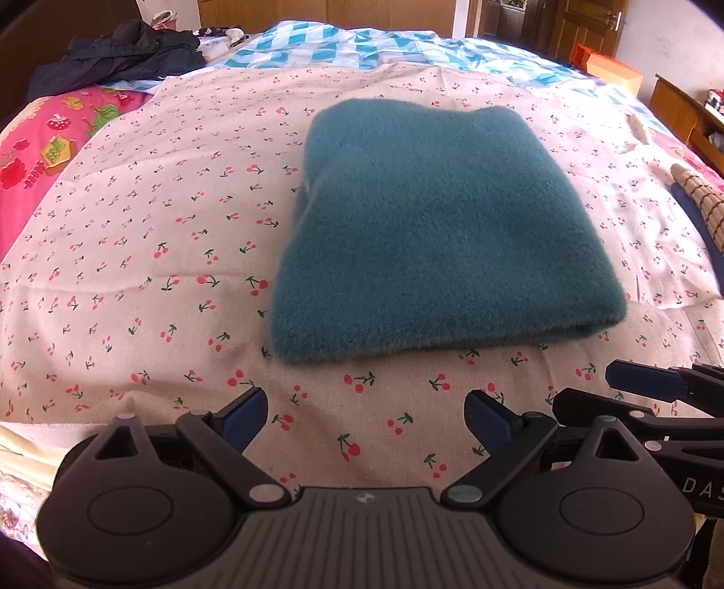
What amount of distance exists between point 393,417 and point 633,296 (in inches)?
9.80

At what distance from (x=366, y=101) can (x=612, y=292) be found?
0.264 meters

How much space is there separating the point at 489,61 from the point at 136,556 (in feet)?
3.266

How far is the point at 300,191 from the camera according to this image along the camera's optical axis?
0.844ft

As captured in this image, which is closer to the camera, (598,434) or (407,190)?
(598,434)

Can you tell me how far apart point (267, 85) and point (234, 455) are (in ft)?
1.978

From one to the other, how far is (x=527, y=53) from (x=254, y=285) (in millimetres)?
1363

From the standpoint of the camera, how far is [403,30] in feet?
5.193

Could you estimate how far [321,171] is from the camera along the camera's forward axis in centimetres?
21.0

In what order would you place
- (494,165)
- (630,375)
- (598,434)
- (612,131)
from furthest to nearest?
(612,131)
(494,165)
(630,375)
(598,434)

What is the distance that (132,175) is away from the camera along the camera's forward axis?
12.23 inches

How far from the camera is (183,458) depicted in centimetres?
8.0

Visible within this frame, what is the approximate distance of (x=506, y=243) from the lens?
0.187 m

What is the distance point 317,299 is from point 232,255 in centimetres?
10.5

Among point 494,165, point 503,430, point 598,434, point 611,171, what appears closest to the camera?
point 598,434

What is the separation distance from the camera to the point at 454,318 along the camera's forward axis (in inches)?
6.55

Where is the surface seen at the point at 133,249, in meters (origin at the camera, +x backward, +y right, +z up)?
(-0.240, -0.201, 0.057)

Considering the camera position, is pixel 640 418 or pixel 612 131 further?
pixel 612 131

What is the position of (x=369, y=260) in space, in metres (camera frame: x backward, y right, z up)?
(-0.180, 0.002, 0.029)

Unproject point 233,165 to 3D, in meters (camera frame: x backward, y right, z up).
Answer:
(-0.300, -0.134, 0.152)

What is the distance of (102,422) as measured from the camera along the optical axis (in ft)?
0.508

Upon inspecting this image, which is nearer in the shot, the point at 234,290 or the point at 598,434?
the point at 598,434

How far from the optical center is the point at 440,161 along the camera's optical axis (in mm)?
210
